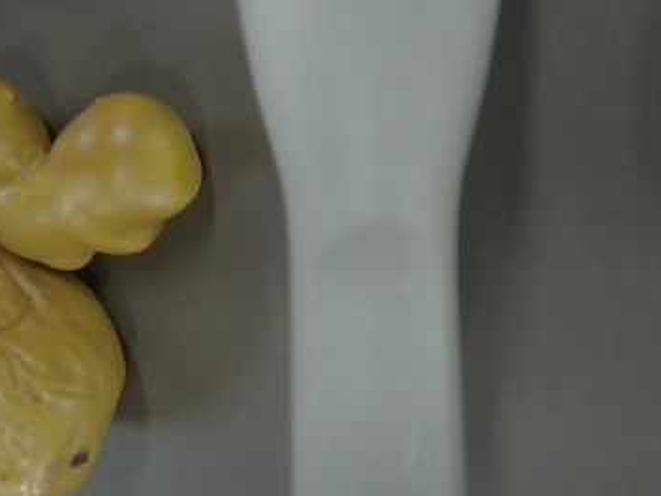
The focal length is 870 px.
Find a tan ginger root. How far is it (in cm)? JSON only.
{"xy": [76, 196], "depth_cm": 23.3}
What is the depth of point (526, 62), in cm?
19.4
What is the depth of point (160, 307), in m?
0.26
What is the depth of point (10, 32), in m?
0.27
